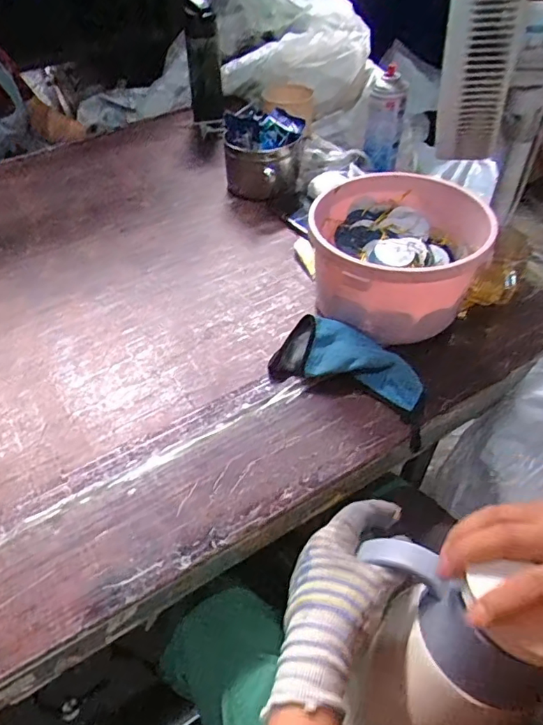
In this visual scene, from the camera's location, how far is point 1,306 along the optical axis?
0.778 meters

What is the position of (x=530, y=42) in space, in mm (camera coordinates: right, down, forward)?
(376, -465, 766)

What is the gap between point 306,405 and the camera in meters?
0.627

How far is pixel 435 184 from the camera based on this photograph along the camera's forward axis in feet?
2.322

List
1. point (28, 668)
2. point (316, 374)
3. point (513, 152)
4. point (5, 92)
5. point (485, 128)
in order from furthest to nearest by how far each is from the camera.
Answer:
point (5, 92), point (513, 152), point (485, 128), point (316, 374), point (28, 668)

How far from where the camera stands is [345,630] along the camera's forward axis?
36.1cm

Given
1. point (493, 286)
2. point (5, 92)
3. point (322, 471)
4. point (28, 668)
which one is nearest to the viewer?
point (28, 668)

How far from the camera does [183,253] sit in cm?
86.6

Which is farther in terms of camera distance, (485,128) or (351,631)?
(485,128)

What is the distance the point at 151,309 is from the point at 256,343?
0.167 metres

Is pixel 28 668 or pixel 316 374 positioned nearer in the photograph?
pixel 28 668

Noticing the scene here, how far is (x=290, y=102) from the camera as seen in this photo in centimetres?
113.4

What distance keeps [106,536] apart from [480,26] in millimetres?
715

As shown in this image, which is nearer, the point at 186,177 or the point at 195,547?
the point at 195,547

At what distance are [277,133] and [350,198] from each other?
0.291 meters

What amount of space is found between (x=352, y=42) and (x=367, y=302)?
80.9cm

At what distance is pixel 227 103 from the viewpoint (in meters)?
1.293

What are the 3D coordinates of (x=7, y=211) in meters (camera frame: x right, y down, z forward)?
(-0.505, -0.287, 1.007)

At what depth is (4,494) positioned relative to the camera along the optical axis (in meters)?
0.563

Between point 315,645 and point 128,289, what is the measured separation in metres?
0.582

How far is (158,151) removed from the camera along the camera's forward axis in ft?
3.783

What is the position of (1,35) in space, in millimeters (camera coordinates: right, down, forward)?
(-1190, -1436, 2320)

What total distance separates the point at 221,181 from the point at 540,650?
887mm
